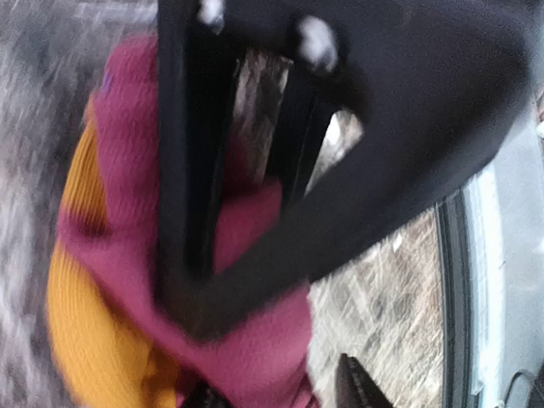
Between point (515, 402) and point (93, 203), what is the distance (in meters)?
0.499

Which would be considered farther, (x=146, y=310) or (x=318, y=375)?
(x=318, y=375)

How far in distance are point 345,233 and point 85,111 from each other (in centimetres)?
8.0

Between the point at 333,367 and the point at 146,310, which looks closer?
the point at 146,310

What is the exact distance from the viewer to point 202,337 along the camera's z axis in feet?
0.217

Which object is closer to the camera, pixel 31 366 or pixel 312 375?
pixel 31 366

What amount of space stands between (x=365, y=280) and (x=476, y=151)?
0.390ft

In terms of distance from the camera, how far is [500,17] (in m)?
0.023

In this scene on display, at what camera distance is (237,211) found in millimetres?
69

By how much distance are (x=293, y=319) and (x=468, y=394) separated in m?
0.242

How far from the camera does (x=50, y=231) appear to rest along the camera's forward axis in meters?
0.074

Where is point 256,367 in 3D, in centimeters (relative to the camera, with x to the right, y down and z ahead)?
(-0.4, 3.6, 6.8)

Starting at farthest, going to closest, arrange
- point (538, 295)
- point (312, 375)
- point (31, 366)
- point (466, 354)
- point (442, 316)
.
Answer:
point (538, 295) > point (466, 354) > point (442, 316) > point (312, 375) > point (31, 366)

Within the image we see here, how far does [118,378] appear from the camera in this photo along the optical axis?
63 mm

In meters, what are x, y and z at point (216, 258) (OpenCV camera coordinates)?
(-0.012, 0.011, 0.068)

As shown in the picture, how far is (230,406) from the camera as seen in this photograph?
0.076 m

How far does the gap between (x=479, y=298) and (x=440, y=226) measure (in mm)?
88

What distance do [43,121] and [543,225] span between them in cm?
58.0

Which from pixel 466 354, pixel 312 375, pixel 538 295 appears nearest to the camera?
pixel 312 375

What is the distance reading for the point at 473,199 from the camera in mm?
215

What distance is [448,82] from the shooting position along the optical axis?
2.8 centimetres

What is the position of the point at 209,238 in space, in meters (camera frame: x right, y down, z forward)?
(-0.013, 0.007, 0.068)

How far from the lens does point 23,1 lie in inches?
2.70
